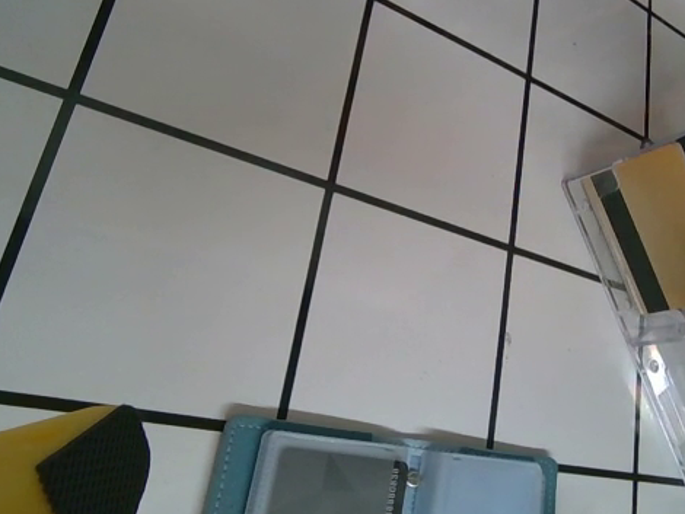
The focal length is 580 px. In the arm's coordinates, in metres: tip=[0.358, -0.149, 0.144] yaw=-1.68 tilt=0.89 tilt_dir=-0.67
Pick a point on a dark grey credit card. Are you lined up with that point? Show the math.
Dark grey credit card: pixel (335, 504)
Spot straight below the gripper: (214, 402)
Offset right in the image ≈ 0.043 m
Offset up in the image ≈ -0.037 m
Image right, in the arm's axes = (cos(yaw), sin(yaw)) = (cos(-1.68), sin(-1.68)) = (-0.109, -0.994)
Image up, in the arm's axes = (-sin(yaw), cos(yaw)) = (0.994, -0.109)
Move = offset right × image right + offset up × image up = 0.043 × (-0.109, -0.994) + (-0.037) × (0.994, -0.109) = (-0.041, -0.039) m
Target = tip + move = (0.358, -0.149) + (-0.041, -0.039) = (0.317, -0.188) m
Length of the move = √((-0.041)² + (-0.039)²) = 0.057 m
Lined up (within 0.02 m)? 0.057 ≥ 0.02, so no
